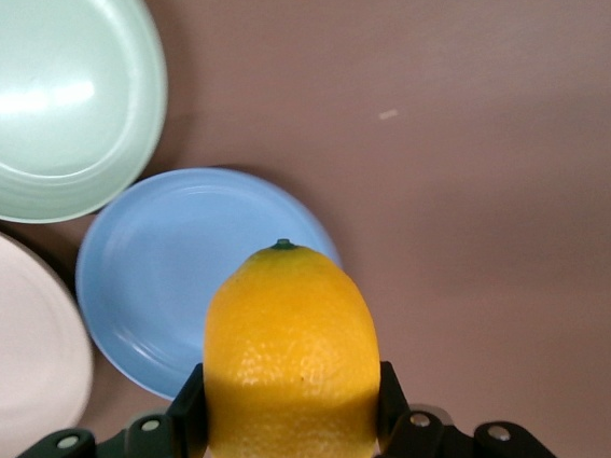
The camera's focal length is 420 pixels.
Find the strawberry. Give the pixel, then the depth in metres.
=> I can't tell, because I don't see any strawberry.
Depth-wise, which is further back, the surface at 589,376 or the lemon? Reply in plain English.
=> the surface at 589,376
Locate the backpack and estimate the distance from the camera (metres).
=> I don't see the backpack anywhere in the frame.
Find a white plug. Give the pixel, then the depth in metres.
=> This image doesn't seem to have a white plug in it.
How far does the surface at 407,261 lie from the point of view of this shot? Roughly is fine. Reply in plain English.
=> Somewhere near 0.32 metres.
